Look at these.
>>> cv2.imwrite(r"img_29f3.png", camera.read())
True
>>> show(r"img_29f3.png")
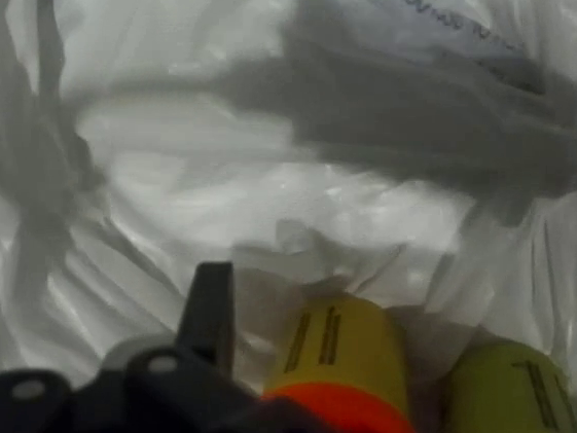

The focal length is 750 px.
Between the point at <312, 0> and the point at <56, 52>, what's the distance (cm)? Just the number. 7.0
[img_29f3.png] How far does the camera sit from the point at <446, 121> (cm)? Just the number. 19.3
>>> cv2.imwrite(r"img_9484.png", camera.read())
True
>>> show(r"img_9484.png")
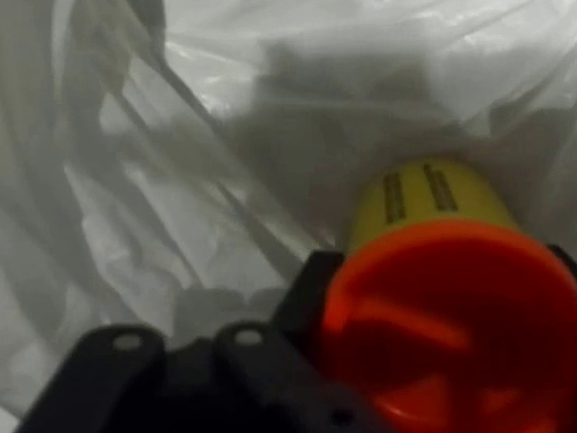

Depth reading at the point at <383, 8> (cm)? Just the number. 16.4
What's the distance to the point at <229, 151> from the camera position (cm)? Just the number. 18.2
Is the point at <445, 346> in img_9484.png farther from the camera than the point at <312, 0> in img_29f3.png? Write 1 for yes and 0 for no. 0
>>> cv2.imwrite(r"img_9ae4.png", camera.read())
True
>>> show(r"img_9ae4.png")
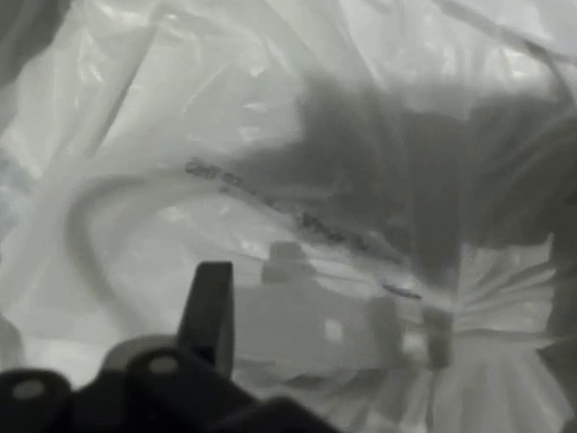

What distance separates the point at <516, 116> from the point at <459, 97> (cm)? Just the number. 1.5
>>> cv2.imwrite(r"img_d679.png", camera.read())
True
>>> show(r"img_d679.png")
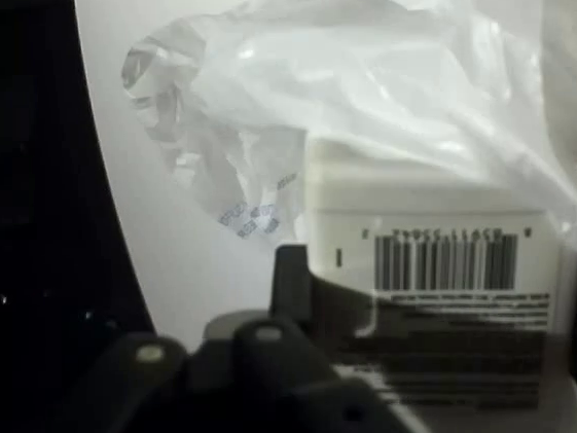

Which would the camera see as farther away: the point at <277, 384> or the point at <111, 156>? point at <111, 156>
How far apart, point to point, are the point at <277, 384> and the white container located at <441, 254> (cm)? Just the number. 5.0
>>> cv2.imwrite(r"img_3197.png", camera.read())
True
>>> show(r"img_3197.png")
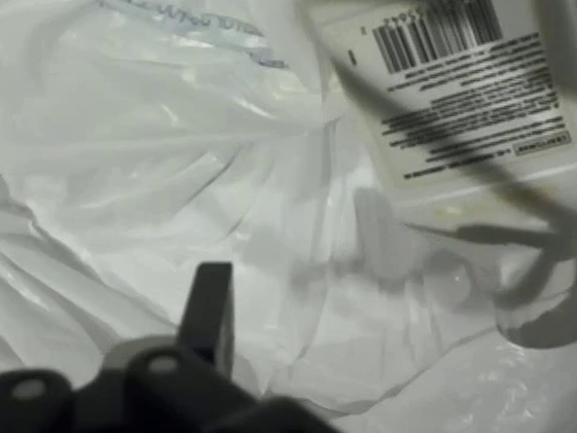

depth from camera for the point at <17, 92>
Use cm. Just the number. 24.2
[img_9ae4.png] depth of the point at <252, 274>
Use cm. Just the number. 21.3
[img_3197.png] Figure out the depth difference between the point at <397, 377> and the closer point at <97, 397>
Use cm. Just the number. 14.0
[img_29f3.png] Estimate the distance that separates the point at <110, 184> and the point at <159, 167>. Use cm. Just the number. 1.6
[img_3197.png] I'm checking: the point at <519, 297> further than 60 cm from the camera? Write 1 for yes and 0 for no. 0
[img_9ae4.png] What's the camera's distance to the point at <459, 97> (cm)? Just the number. 18.8
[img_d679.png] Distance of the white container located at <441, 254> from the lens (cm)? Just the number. 14.3
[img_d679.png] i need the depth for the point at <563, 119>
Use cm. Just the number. 13.7
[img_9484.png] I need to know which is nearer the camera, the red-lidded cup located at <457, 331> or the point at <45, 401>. point at <45, 401>
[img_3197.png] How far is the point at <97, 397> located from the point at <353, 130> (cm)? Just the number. 12.6
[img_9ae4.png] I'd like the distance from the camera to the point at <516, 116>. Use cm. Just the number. 18.8
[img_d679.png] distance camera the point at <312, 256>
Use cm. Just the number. 14.9
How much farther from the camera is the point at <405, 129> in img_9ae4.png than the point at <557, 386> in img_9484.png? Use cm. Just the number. 5.7
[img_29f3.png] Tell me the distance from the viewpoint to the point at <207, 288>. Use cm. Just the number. 14.2
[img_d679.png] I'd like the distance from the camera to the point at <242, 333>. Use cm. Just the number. 12.4
